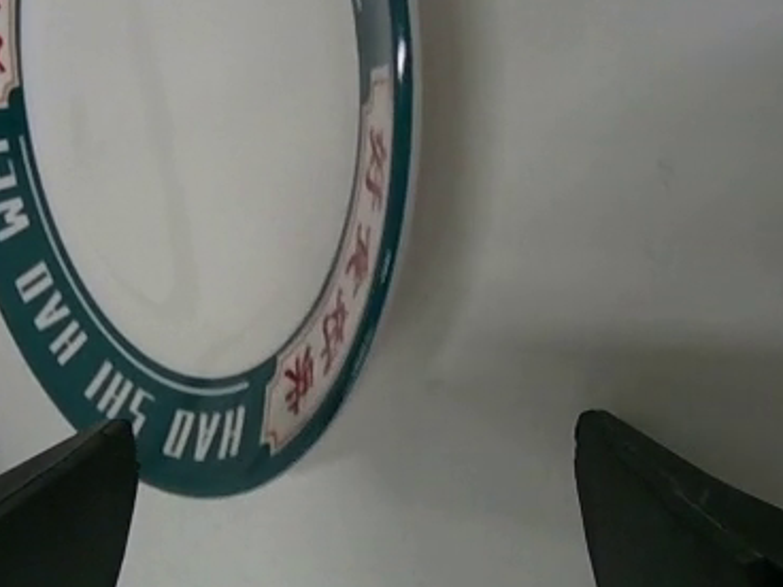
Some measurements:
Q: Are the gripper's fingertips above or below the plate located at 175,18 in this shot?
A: below
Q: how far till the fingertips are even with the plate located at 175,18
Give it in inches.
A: 4.2
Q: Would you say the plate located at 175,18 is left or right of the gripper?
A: left
